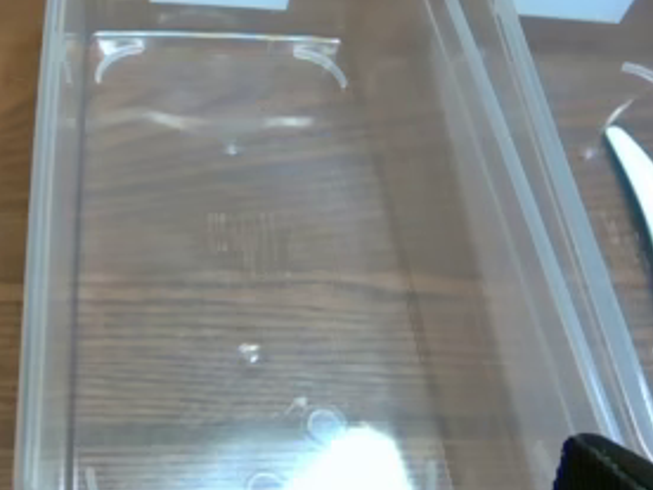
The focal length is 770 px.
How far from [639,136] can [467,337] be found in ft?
0.62

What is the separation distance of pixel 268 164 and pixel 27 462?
0.757ft

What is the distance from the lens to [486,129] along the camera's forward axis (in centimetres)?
32.8

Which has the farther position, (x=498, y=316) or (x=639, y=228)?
(x=639, y=228)

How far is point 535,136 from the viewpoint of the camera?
327mm

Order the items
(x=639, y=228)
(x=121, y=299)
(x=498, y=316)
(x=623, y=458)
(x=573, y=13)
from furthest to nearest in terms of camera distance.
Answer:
(x=573, y=13) > (x=639, y=228) > (x=498, y=316) > (x=121, y=299) > (x=623, y=458)

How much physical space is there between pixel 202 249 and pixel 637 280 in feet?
0.73

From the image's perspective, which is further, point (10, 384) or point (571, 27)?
point (571, 27)

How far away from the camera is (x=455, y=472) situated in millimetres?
345

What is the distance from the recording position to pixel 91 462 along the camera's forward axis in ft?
1.00

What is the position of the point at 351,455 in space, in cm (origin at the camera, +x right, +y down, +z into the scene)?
(0.9, 8.8, 33.7)

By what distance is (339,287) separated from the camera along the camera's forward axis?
0.38m

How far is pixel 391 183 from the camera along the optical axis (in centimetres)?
42.3

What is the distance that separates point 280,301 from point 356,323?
0.04m

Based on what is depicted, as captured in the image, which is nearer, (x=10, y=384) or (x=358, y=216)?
(x=10, y=384)

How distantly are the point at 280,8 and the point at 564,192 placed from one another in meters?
0.21

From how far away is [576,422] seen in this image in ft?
0.91

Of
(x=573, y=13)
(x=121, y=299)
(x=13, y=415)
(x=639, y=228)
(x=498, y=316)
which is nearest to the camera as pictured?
(x=13, y=415)

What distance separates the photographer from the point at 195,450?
0.32 metres

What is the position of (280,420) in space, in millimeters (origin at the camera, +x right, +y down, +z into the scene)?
(-21, 74, 337)

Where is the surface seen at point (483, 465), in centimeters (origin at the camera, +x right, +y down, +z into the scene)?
(6.4, 9.2, 35.0)

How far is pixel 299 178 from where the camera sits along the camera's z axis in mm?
409

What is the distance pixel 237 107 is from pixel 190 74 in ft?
0.12
